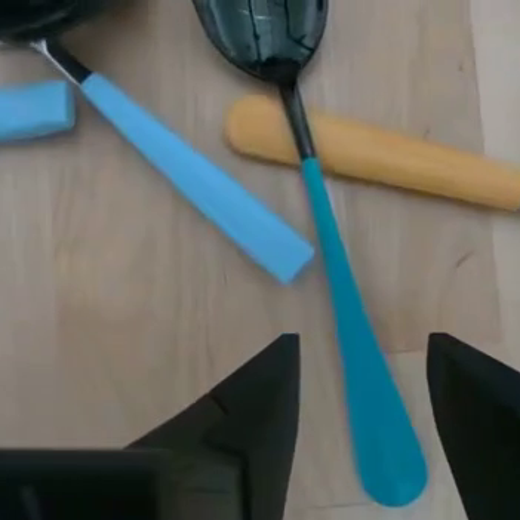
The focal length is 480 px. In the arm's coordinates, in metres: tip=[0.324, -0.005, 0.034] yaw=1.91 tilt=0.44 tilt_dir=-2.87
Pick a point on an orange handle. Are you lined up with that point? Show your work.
Orange handle: at (371, 154)
Spot straight below the gripper: (346, 338)
Offset right in the picture ≈ 0.007 m
Offset up in the picture ≈ 0.056 m
Picture right, in the arm's axes = (cos(yaw), sin(yaw)) = (cos(1.91), sin(1.91)) = (-0.333, 0.943)
Picture up, in the arm's axes = (-sin(yaw), cos(yaw)) = (-0.943, -0.333)
Move = offset right · picture right + offset up · picture up = 0.007 · (-0.333, 0.943) + 0.056 · (-0.943, -0.333) = (-0.055, -0.012) m
Target = tip + move = (0.324, -0.005) + (-0.055, -0.012) = (0.269, -0.017) m
Distance to move = √((-0.055)² + (-0.012)²) = 0.056 m
Lined up (within 0.02 m)? 0.056 ≥ 0.02, so no
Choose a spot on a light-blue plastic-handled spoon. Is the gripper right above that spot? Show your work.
Light-blue plastic-handled spoon: at (22, 111)
Spot straight below the gripper: (346, 338)
Offset right in the picture ≈ -0.097 m
Offset up in the picture ≈ 0.067 m
Picture right, in the arm's axes = (cos(yaw), sin(yaw)) = (cos(1.91), sin(1.91)) = (-0.333, 0.943)
Picture up, in the arm's axes = (-sin(yaw), cos(yaw)) = (-0.943, -0.333)
Move = offset right · picture right + offset up · picture up = -0.097 · (-0.333, 0.943) + 0.067 · (-0.943, -0.333) = (-0.031, -0.114) m
Target = tip + move = (0.324, -0.005) + (-0.031, -0.114) = (0.293, -0.119) m
Distance to move = √((-0.031)² + (-0.114)²) = 0.118 m
Lined up (within 0.02 m)? 0.118 ≥ 0.02, so no
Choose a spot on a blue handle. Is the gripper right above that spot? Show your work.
Blue handle: at (252, 227)
Spot straight below the gripper: (346, 338)
Offset right in the picture ≈ -0.029 m
Offset up in the picture ≈ 0.034 m
Picture right, in the arm's axes = (cos(yaw), sin(yaw)) = (cos(1.91), sin(1.91)) = (-0.333, 0.943)
Picture up, in the arm's axes = (-sin(yaw), cos(yaw)) = (-0.943, -0.333)
Move = offset right · picture right + offset up · picture up = -0.029 · (-0.333, 0.943) + 0.034 · (-0.943, -0.333) = (-0.022, -0.039) m
Target = tip + move = (0.324, -0.005) + (-0.022, -0.039) = (0.302, -0.044) m
Distance to move = √((-0.022)² + (-0.039)²) = 0.045 m
Lined up (within 0.02 m)? 0.045 ≥ 0.02, so no
